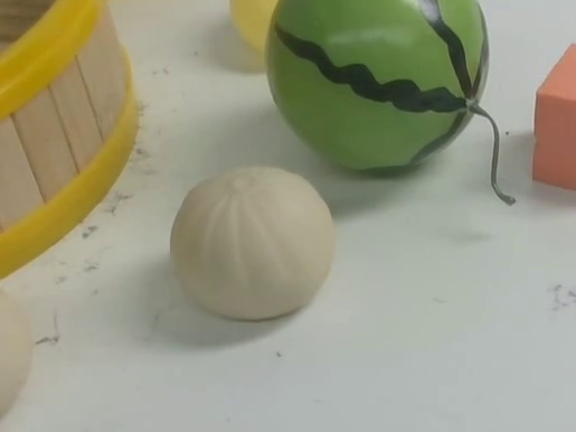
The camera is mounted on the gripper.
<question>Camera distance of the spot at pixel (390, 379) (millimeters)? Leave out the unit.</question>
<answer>288</answer>
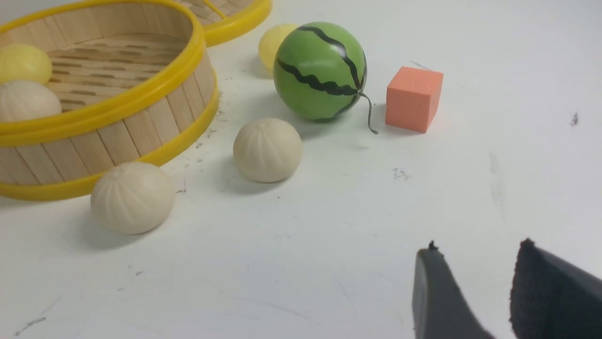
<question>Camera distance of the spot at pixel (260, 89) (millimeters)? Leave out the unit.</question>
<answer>413</answer>
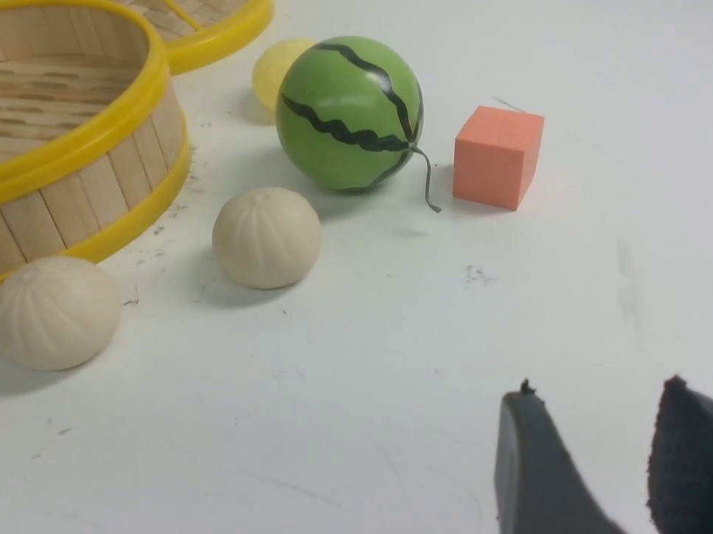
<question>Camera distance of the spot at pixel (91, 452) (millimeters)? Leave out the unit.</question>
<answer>255</answer>
